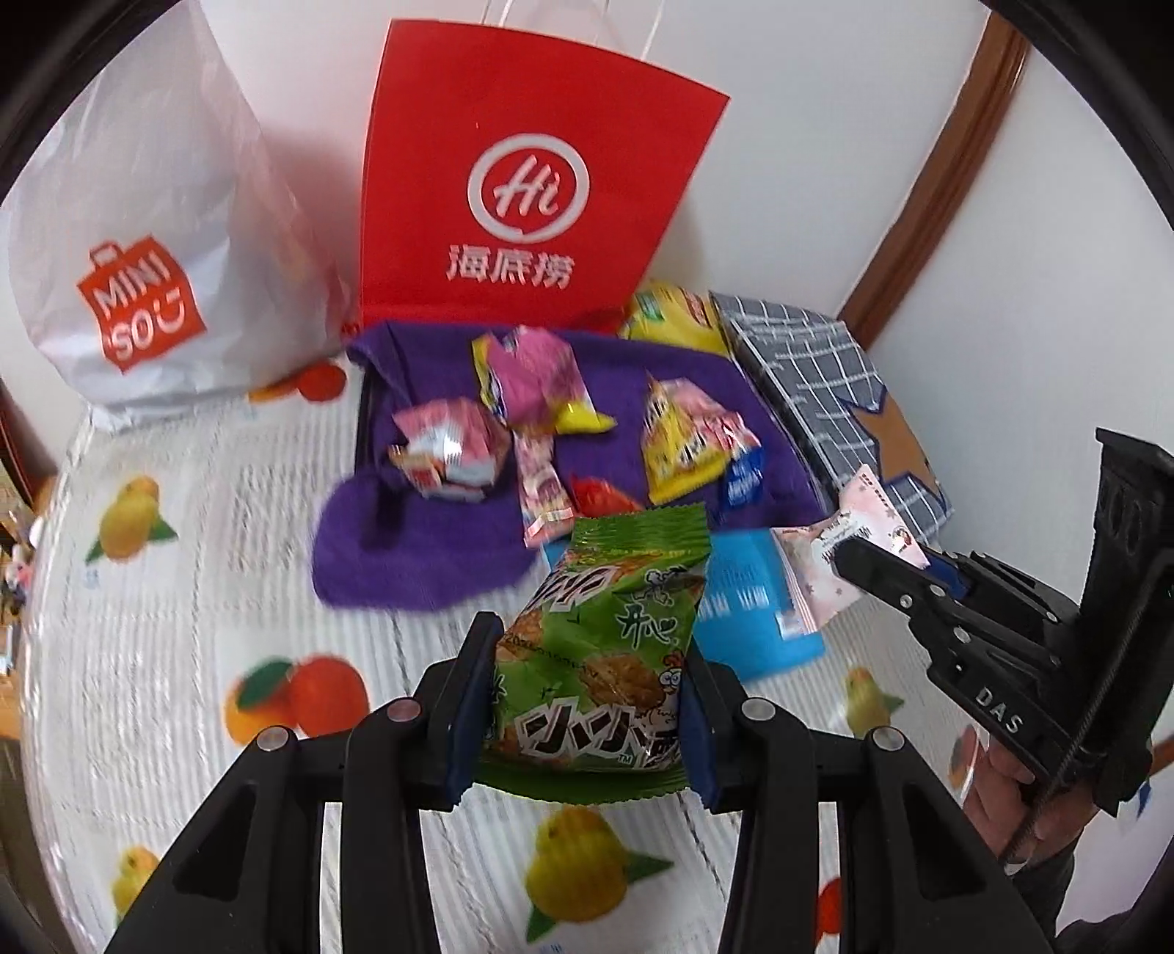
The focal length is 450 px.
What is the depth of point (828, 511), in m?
0.36
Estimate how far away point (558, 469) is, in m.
0.31
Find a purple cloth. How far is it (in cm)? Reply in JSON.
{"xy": [442, 555], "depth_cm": 21.2}
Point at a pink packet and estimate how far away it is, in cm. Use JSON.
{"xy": [548, 514], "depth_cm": 26.5}
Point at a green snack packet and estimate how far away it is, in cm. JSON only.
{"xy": [593, 657], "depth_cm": 9.5}
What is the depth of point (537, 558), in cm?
22.3
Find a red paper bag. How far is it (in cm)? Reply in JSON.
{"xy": [527, 173], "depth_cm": 23.8}
